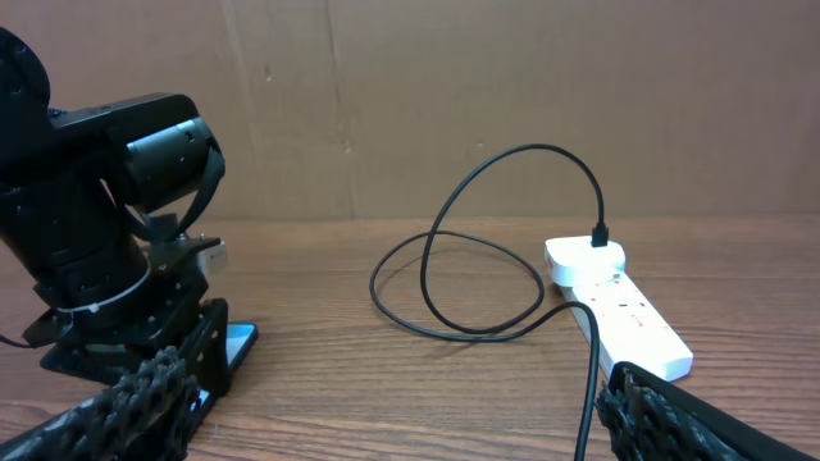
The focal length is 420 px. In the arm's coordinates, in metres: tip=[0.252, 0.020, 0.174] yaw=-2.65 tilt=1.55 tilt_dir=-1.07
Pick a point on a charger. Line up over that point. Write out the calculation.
Charger: at (584, 263)
Where the gripper would land: below the picture
Error right in the picture ≈ 0.156 m
Error up in the picture ≈ 0.268 m
Picture right, in the arm's axes = (cos(yaw), sin(yaw)) = (cos(-2.65), sin(-2.65)) = (-0.882, -0.472)
Picture up, in the arm's axes = (-sin(yaw), cos(yaw)) = (0.472, -0.882)
Move = error right * picture right + error up * picture up = 0.156 * (-0.882, -0.472) + 0.268 * (0.472, -0.882) = (-0.011, -0.310) m
Target = tip + move = (0.252, 0.020) + (-0.011, -0.310) = (0.241, -0.290) m
Length of the move = sqrt((-0.011)^2 + (-0.310)^2) = 0.310 m
Lined up already (within 0.02 m)? 0.310 >= 0.02, so no
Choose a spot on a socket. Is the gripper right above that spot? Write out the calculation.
Socket: at (620, 307)
Where the gripper would land: below the picture
Error right in the picture ≈ 0.176 m
Error up in the picture ≈ 0.229 m
Picture right, in the arm's axes = (cos(yaw), sin(yaw)) = (cos(-2.65), sin(-2.65)) = (-0.882, -0.472)
Picture up, in the arm's axes = (-sin(yaw), cos(yaw)) = (0.472, -0.882)
Move = error right * picture right + error up * picture up = 0.176 * (-0.882, -0.472) + 0.229 * (0.472, -0.882) = (-0.047, -0.285) m
Target = tip + move = (0.252, 0.020) + (-0.047, -0.285) = (0.205, -0.265) m
Length of the move = sqrt((-0.047)^2 + (-0.285)^2) = 0.289 m
Lined up (within 0.02 m)? 0.289 >= 0.02, so no
